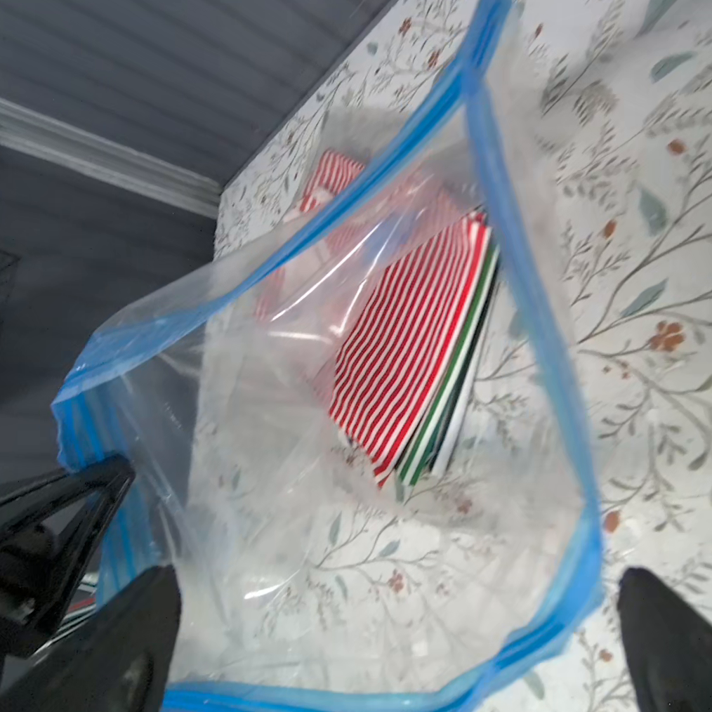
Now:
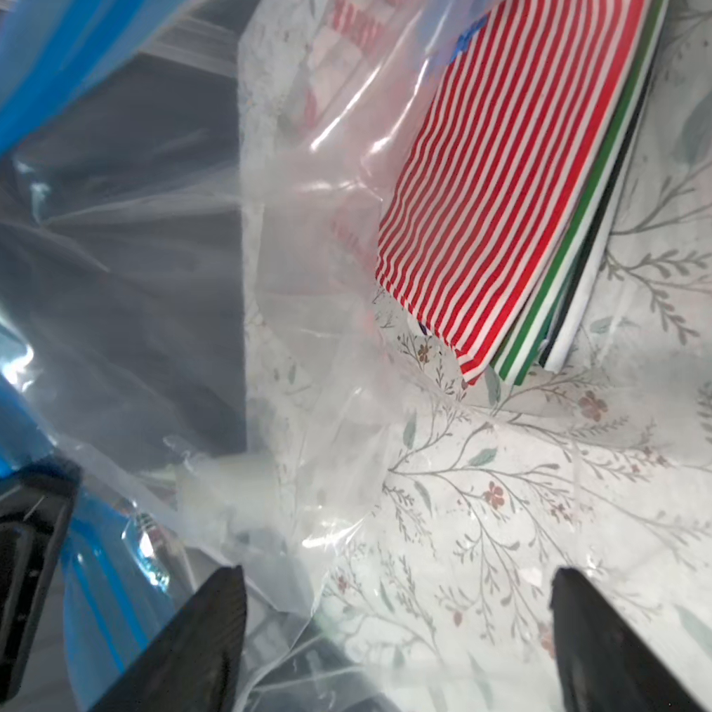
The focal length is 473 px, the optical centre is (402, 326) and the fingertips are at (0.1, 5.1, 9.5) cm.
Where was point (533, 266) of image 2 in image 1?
[423, 398]
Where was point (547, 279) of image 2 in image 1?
[431, 409]
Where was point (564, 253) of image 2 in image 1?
[442, 391]
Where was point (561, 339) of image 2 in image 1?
[443, 452]
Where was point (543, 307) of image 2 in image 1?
[429, 429]
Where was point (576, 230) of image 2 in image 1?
[450, 376]
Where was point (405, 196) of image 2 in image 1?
[346, 346]
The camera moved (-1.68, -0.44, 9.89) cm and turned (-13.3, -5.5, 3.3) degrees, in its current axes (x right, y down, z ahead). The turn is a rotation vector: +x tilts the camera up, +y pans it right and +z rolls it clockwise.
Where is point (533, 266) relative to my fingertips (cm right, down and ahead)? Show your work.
Match in image 1: (423, 398)
Lens distortion: small
Without the rotation = (423, 398) rotated by (13.3, 5.5, -3.3) degrees = (470, 285)
Disparity in x = 470 - 533 = -63 px
Pixels from centre = 470 - 402 = 68 px
Depth = (focal length * move right - pixels from centre * move ahead) / disparity = (473 * (-1.68) - 68 * 9.89) / (-63) = (-794.64 - 672.52) / (-63) = -1467.16 / (-63) = 23.3 cm
Right of the camera: about 6.5 cm
Down from the camera: about -2.8 cm
Offset = (right, down, depth) - fingertips = (6.5, -2.8, 23.3) - (0.1, 5.1, 9.5) = (6.4, -7.9, 13.8) cm
Between the fingers? no
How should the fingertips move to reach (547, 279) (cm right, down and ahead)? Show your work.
Match in image 1: (431, 409)
Lens distortion: small
Without the rotation = (431, 409) rotated by (13.3, 5.5, -3.3) degrees = (478, 295)
Disparity in x = 478 - 547 = -69 px
Pixels from centre = 478 - 402 = 76 px
Depth = (focal length * move right - pixels from centre * move ahead) / disparity = (473 * (-1.68) - 76 * 9.89) / (-69) = (-794.64 - 751.64) / (-69) = -1546.28 / (-69) = 22.4 cm
Right of the camera = (x - centre x) * depth / focal length = (547 - 402) * 22.4 / 473 = 6.9 cm
Down from the camera = (y - centre y) * depth / focal length = (279 - 326) * 22.4 / 473 = -2.2 cm
Offset = (right, down, depth) - fingertips = (6.9, -2.2, 22.4) - (0.1, 5.1, 9.5) = (6.8, -7.3, 12.9) cm
Between the fingers? no
